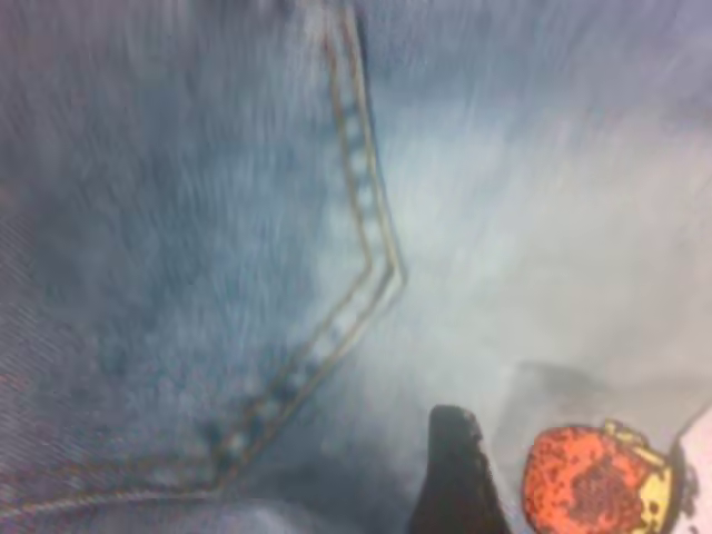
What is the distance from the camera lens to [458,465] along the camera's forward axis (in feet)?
0.329

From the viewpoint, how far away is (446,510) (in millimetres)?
89

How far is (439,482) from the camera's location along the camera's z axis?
3.78 inches
